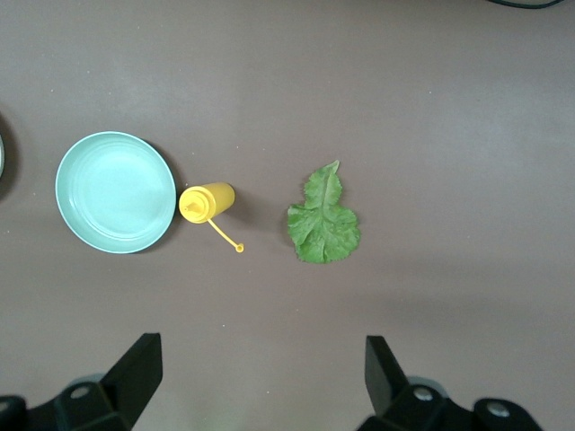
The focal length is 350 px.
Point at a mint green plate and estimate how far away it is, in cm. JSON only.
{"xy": [115, 191], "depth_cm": 57.8}
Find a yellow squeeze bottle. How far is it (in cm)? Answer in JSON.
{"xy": [206, 200], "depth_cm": 43.2}
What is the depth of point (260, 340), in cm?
62.1
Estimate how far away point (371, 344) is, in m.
0.139
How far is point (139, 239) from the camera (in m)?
0.582
